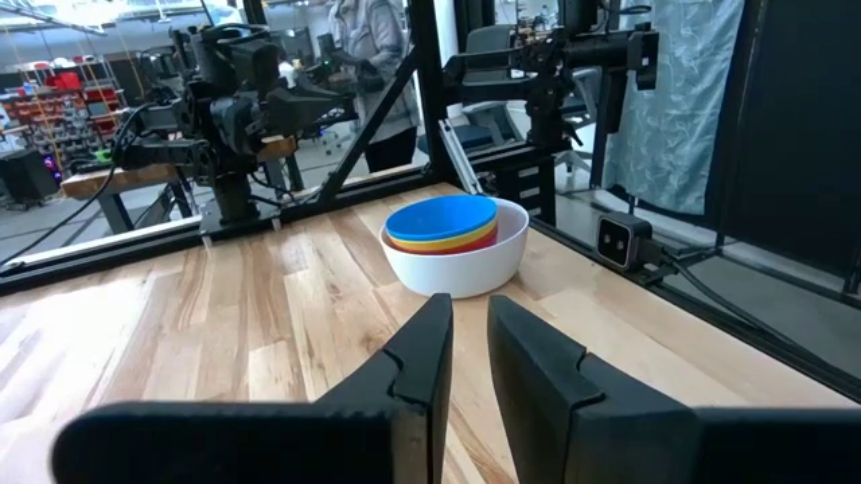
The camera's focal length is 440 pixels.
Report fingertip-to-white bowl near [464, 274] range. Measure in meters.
0.308
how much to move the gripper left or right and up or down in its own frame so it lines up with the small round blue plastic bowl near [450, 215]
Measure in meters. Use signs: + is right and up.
[0.007, -0.087]
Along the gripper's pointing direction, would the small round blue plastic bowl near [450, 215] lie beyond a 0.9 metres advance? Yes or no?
no
